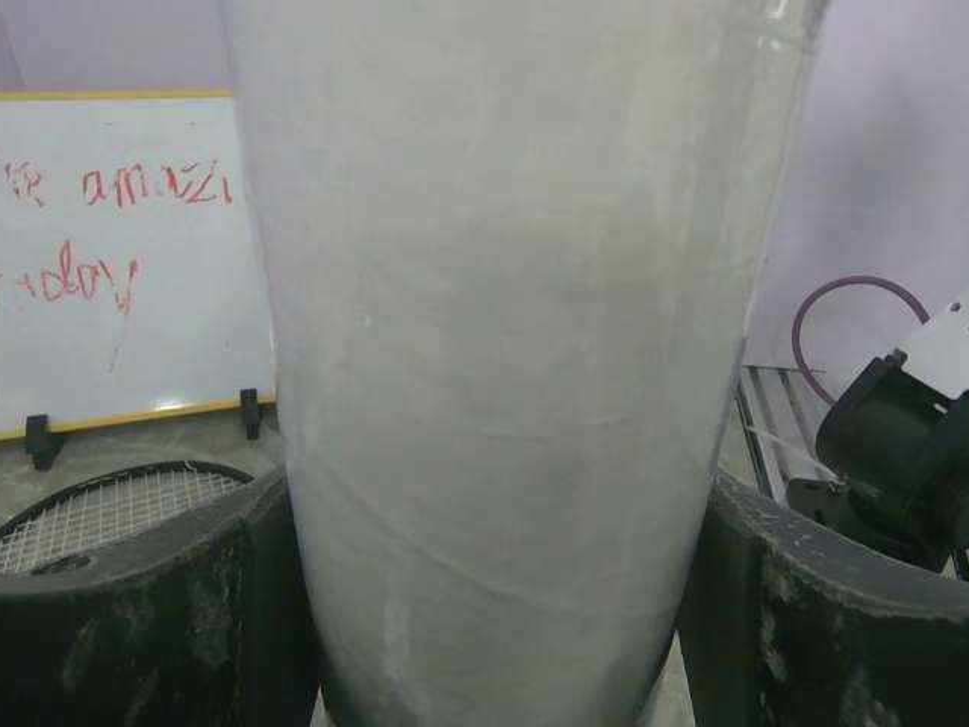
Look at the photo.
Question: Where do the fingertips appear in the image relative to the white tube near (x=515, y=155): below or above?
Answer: below

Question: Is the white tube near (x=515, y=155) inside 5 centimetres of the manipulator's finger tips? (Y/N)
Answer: N

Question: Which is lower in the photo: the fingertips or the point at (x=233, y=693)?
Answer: the point at (x=233, y=693)

